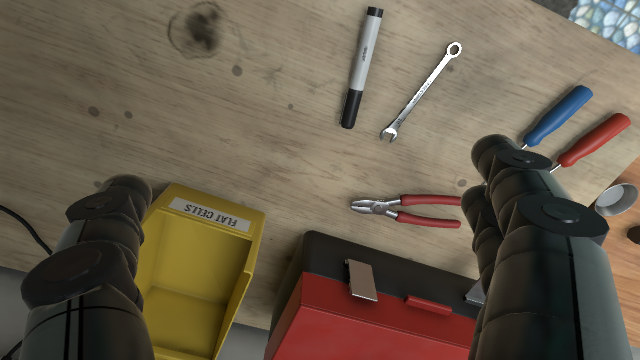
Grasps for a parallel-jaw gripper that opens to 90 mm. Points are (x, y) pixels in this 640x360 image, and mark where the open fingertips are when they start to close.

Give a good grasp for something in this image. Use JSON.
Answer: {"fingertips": [[343, 68], [375, 75]]}

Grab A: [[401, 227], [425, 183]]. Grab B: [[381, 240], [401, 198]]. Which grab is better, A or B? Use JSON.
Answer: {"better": "A", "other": "finger_hits_object"}

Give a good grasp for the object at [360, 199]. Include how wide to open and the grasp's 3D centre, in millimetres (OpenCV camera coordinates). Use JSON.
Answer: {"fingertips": [[401, 224], [415, 186]], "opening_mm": 69, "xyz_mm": [132, 39, 454]}

